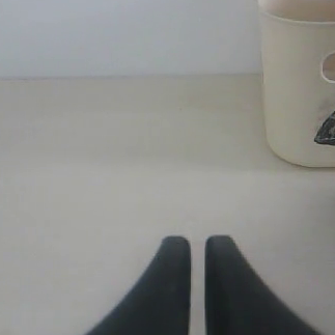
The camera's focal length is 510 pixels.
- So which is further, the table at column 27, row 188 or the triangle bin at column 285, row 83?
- The table is deeper.
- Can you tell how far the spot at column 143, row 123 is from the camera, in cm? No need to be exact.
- Depth: 59 cm.
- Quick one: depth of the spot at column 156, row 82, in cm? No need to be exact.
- It's 69 cm away.
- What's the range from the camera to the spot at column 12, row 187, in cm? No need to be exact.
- It's 50 cm away.
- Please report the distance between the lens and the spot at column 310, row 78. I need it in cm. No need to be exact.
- It's about 41 cm away.
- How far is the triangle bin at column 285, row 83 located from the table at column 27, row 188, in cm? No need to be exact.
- Straight line: 26 cm.
